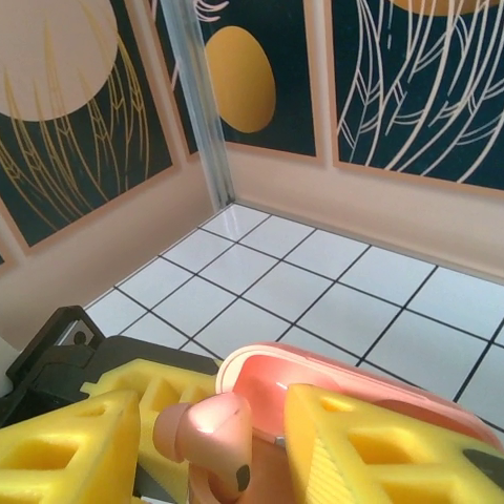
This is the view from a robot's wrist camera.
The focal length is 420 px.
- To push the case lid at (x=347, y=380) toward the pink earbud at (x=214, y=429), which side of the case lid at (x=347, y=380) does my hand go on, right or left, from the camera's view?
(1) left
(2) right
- 2
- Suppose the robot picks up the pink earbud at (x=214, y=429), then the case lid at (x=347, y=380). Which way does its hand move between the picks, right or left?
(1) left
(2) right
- 2
